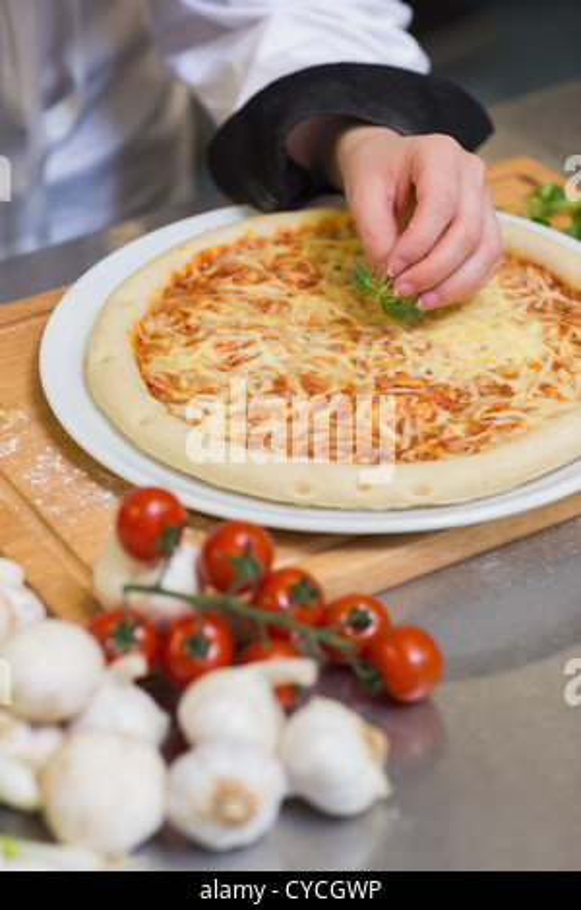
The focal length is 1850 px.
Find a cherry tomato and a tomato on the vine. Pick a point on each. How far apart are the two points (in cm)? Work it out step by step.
Cherry tomato: at (407, 663), depth ≈ 69.4 cm
Tomato on the vine: at (237, 556), depth ≈ 69.3 cm
Gap in the image plane ≈ 7.5 cm
Depth gap = 69.4 - 69.3 = 0.1 cm
Straight-line distance = sqrt(gap in the image plane^2 + depth gap^2) = sqrt(7.5^2 + 0.1^2) = 7.5 cm
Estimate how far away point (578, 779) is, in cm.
68.5
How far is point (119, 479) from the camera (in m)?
0.81
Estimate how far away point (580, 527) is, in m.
0.80
